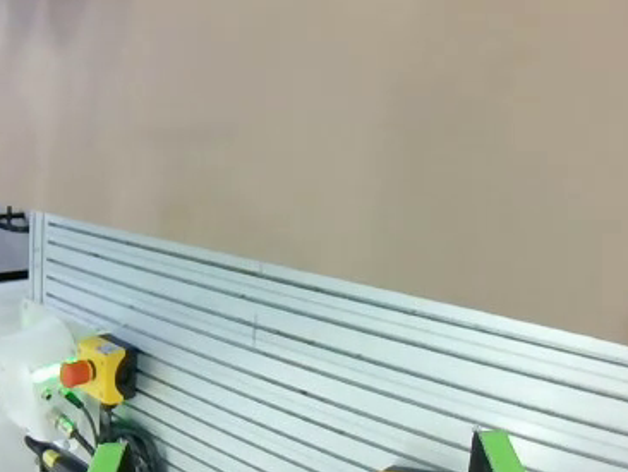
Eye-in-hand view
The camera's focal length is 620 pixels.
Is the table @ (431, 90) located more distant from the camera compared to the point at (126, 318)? No.
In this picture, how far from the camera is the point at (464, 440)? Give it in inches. Approx. 22.5 in.
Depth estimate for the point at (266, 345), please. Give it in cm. Approx. 71.3 cm.
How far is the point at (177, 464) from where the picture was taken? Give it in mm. Approx. 828 mm.
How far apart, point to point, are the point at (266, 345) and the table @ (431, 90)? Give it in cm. Approx. 39.2 cm.
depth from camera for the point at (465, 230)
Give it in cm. Approx. 42.0 cm.
